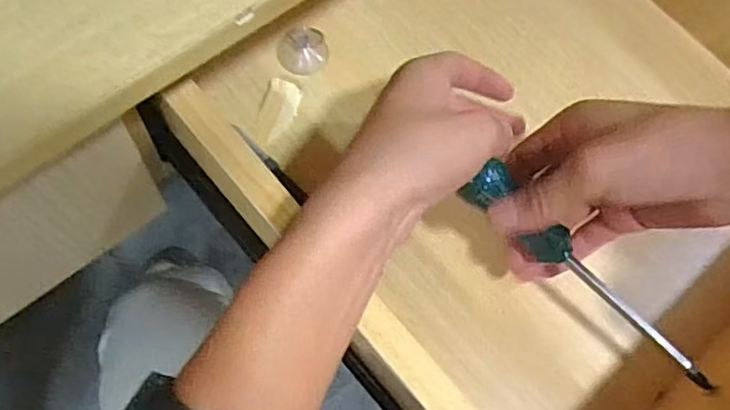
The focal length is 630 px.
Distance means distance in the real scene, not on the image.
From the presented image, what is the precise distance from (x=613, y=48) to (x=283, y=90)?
9.37 inches

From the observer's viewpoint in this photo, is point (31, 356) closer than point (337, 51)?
No

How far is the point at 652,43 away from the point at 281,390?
14.75 inches

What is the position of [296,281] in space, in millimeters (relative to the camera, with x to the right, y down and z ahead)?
(-26, 29, 239)

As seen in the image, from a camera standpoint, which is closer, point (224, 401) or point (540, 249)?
point (224, 401)

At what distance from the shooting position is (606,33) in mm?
454

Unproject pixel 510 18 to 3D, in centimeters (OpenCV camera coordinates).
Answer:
(10.5, -13.5, 45.4)

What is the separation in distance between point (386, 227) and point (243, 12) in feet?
0.359

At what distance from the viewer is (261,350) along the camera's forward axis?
0.231 meters

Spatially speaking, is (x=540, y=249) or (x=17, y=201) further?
(x=540, y=249)

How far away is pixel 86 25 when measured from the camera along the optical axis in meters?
0.259

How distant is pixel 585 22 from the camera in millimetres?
456

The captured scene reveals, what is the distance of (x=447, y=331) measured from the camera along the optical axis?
1.215 feet

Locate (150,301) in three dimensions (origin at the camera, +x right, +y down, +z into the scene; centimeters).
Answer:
(-16.4, 7.4, 48.0)

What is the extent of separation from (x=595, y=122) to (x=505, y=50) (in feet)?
0.522

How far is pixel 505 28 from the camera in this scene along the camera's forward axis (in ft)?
1.477

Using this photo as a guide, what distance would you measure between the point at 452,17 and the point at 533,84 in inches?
2.98

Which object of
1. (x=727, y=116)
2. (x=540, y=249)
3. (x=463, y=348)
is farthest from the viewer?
(x=463, y=348)

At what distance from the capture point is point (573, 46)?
0.448 metres

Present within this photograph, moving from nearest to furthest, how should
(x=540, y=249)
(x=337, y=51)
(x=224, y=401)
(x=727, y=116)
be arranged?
(x=224, y=401) < (x=727, y=116) < (x=540, y=249) < (x=337, y=51)

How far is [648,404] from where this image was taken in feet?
1.202

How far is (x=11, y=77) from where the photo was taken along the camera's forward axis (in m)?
0.247

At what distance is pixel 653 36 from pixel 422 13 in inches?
6.67
